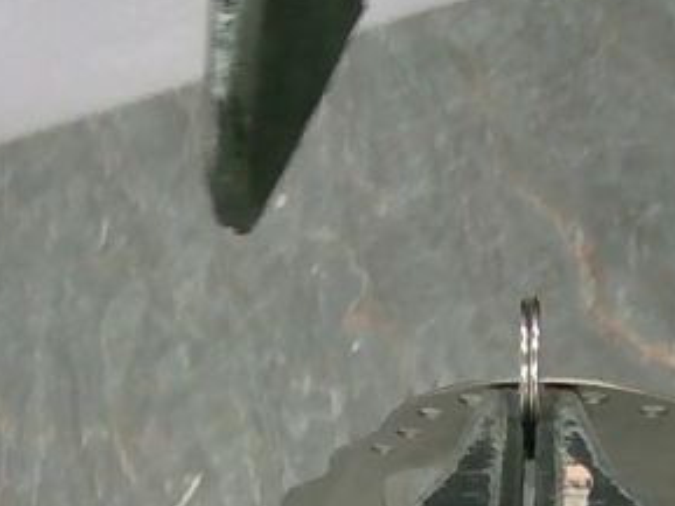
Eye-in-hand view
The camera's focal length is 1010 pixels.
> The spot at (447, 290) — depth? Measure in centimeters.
62.6 centimeters
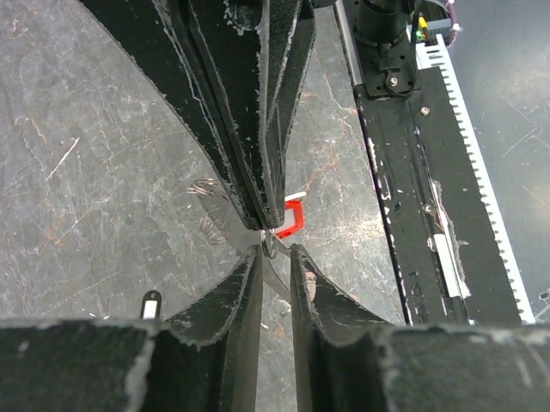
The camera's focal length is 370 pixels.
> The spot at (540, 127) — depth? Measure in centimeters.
44.1 centimeters
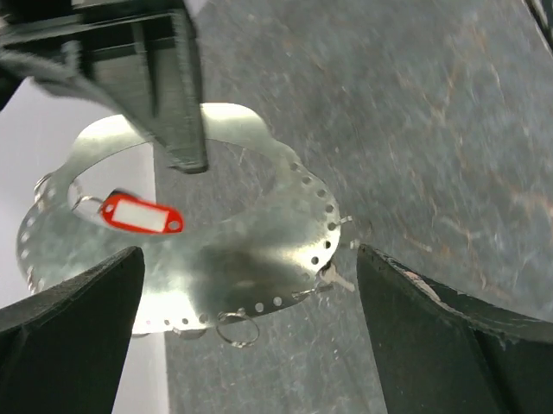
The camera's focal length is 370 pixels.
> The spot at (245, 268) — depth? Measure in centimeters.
18.3 centimeters
